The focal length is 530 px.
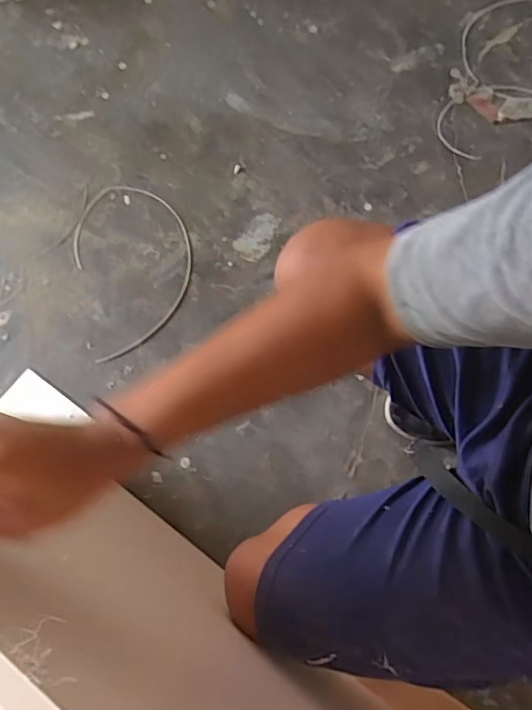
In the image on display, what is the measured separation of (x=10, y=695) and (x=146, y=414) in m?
0.157

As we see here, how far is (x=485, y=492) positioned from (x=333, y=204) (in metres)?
0.653

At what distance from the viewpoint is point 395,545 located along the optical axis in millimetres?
513

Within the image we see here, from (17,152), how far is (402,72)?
772 mm

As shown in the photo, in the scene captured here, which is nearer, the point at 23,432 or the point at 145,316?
the point at 23,432

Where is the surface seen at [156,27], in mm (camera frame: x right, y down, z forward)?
(-221, -686, 1122)

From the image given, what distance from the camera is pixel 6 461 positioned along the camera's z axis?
309mm

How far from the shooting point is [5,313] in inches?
38.38

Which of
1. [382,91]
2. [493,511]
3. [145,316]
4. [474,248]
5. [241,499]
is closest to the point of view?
[474,248]

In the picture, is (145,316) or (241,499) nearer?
(241,499)

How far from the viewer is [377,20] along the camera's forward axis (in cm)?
106.1

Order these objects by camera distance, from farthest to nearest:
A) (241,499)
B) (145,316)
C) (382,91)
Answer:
(382,91) > (145,316) > (241,499)

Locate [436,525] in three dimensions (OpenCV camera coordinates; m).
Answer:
(0.169, 0.165, 0.506)

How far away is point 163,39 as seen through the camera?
3.676 ft

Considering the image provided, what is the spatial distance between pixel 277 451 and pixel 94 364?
1.127 feet

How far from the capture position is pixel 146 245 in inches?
38.82

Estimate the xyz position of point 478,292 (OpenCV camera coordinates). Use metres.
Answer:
(0.123, -0.036, 0.294)

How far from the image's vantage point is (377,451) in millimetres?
827

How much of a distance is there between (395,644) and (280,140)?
870 mm

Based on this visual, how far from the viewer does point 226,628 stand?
54.9 centimetres

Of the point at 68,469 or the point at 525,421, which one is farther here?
the point at 525,421

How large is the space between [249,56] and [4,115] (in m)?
0.503

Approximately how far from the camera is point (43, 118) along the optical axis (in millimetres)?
1091
